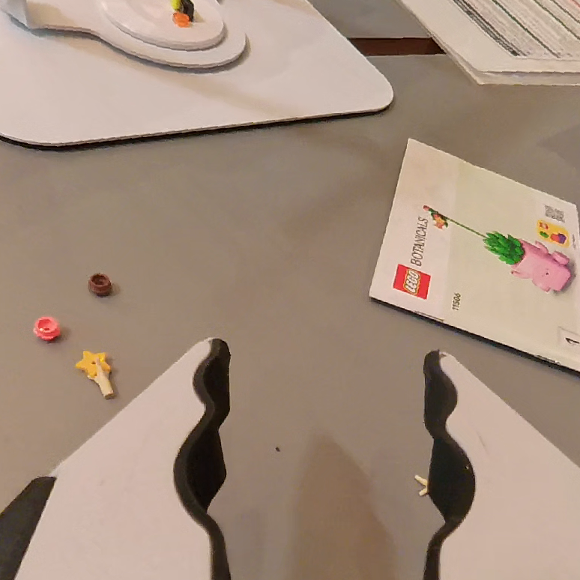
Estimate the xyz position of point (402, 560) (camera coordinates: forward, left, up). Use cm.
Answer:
(17.3, -3.6, -8.6)

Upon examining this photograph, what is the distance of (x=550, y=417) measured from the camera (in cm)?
23.0

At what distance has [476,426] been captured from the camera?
10.0cm

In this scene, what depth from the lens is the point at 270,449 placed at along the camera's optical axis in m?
0.193

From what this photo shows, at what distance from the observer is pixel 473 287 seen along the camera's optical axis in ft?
0.872

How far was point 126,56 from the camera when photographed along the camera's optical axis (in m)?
0.332

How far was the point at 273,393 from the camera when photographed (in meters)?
0.209

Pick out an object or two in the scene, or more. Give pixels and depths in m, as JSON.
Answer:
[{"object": "tan stem", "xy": [106, 389], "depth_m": 0.192}, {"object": "white stand", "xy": [126, 82], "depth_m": 0.316}]

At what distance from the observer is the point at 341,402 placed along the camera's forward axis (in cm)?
21.3

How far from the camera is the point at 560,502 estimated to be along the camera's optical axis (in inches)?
3.19

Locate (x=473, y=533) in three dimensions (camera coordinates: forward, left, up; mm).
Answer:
(76, -25, -34)
